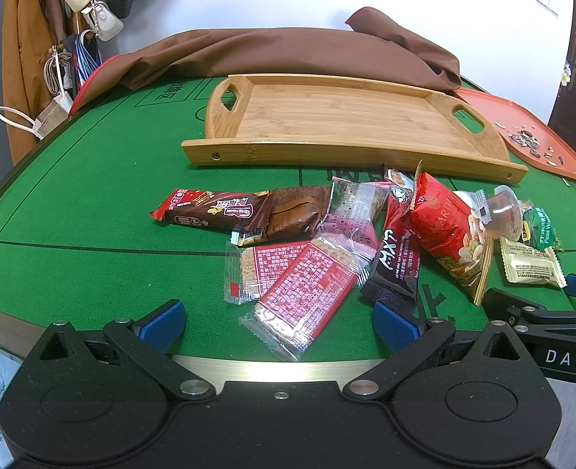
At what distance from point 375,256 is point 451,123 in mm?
320

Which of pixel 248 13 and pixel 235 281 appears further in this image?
pixel 248 13

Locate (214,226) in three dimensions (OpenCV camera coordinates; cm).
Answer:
(-5.1, -0.6, 19.7)

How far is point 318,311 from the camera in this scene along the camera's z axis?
0.151 meters

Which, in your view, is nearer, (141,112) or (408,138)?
(408,138)

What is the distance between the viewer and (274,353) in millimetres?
139

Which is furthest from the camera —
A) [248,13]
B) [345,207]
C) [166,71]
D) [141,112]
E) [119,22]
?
[248,13]

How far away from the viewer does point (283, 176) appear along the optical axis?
25.5 cm

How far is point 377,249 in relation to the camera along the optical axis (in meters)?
0.176

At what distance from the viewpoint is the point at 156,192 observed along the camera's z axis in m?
0.238

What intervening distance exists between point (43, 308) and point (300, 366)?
0.594 feet

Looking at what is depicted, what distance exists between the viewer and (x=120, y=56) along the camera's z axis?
1.369 ft

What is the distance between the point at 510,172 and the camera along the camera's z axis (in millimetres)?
253

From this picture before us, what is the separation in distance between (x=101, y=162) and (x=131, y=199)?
4.29 inches

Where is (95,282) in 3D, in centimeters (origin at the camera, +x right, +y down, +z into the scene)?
(-13.4, 3.3, 16.7)

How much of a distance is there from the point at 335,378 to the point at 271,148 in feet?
0.636

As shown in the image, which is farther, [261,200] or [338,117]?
[338,117]

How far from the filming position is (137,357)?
0.068 m

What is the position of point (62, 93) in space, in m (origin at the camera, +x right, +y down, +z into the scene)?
(-0.716, -0.450, 0.623)

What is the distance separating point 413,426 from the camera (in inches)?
1.73

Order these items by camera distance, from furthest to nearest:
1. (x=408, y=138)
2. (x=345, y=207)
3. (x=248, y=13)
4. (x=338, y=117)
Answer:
(x=248, y=13)
(x=338, y=117)
(x=408, y=138)
(x=345, y=207)

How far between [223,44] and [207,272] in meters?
0.497

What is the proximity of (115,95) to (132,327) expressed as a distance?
59.5 cm
